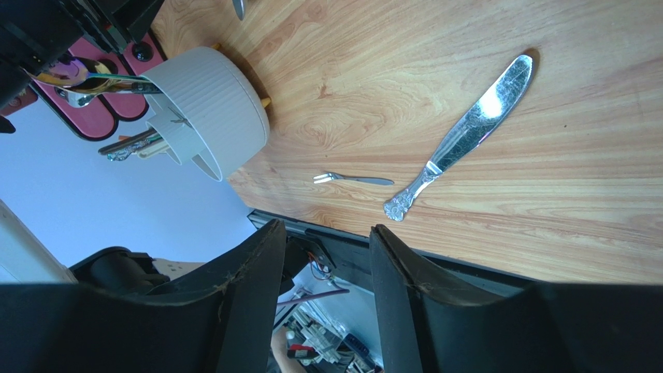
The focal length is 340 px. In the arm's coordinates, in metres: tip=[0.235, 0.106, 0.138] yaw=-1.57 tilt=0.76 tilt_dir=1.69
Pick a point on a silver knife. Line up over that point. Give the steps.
Silver knife: at (487, 114)
Where the gripper would land: (471, 86)
Offset right in the picture ≈ 0.016 m
Offset up in the picture ≈ -0.010 m
Picture right, in the arm's axes = (cos(yaw), sin(yaw)) = (cos(-1.57), sin(-1.57)) = (0.001, -1.000)
Picture up, in the arm's axes = (-sin(yaw), cos(yaw)) = (1.000, 0.001)
Move = offset right × picture right + offset up × picture up = 0.016 × (0.001, -1.000) + (-0.010) × (1.000, 0.001) = (-0.010, -0.016) m
Target = tip + move = (0.235, 0.106) + (-0.010, -0.016) = (0.225, 0.090) m
Distance to move = √((-0.010)² + (-0.016)²) = 0.019 m
Lined up before the move (within 0.02 m)? 0.019 < 0.02, so yes
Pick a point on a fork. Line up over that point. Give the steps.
Fork: at (328, 176)
Where the gripper would land: (471, 86)
Offset right in the picture ≈ -0.121 m
Offset up in the picture ≈ -0.204 m
Picture right, in the arm's axes = (cos(yaw), sin(yaw)) = (cos(-1.57), sin(-1.57)) = (0.001, -1.000)
Picture up, in the arm's axes = (-sin(yaw), cos(yaw)) = (1.000, 0.001)
Move = offset right × picture right + offset up × picture up = -0.121 × (0.001, -1.000) + (-0.204) × (1.000, 0.001) = (-0.204, 0.121) m
Target = tip + move = (0.235, 0.106) + (-0.204, 0.121) = (0.031, 0.227) m
Distance to move = √((-0.204)² + 0.121²) = 0.237 m
Lined up before the move (within 0.02 m)? 0.237 ≥ 0.02, so no
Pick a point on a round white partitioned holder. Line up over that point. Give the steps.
Round white partitioned holder: at (210, 96)
Where the gripper would land: (471, 86)
Offset right in the picture ≈ -0.227 m
Offset up in the picture ≈ -0.098 m
Picture right, in the arm's axes = (cos(yaw), sin(yaw)) = (cos(-1.57), sin(-1.57)) = (0.001, -1.000)
Picture up, in the arm's axes = (-sin(yaw), cos(yaw)) = (1.000, 0.001)
Move = offset right × picture right + offset up × picture up = -0.227 × (0.001, -1.000) + (-0.098) × (1.000, 0.001) = (-0.098, 0.227) m
Target = tip + move = (0.235, 0.106) + (-0.098, 0.227) = (0.137, 0.333) m
Distance to move = √((-0.098)² + 0.227²) = 0.247 m
Lined up before the move (within 0.02 m)? 0.247 ≥ 0.02, so no
